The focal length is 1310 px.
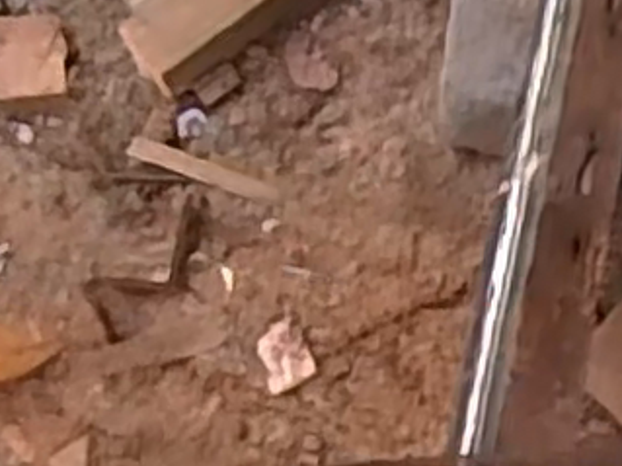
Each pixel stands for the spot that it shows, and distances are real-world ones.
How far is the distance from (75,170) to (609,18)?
0.303 m

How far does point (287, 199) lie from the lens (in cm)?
70.9

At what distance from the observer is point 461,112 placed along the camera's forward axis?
2.153 feet

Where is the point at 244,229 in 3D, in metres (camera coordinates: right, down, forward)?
(-0.035, -0.002, 0.707)

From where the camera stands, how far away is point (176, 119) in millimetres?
729

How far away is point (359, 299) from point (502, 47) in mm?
145

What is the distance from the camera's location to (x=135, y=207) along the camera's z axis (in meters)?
0.694

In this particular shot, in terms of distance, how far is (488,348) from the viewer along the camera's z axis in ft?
1.820

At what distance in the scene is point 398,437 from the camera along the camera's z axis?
65.2 centimetres

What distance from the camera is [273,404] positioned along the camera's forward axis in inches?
26.20

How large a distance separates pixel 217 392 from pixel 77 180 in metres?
0.144

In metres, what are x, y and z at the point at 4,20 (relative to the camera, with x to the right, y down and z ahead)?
(-0.167, -0.116, 0.739)

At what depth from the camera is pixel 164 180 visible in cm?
71.8

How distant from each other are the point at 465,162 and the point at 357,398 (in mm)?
142

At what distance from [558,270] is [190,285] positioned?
222mm

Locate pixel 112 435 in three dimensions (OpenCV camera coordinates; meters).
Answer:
(-0.100, 0.102, 0.665)

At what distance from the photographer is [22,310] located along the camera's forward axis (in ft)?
2.278

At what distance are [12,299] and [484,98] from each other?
0.266 metres
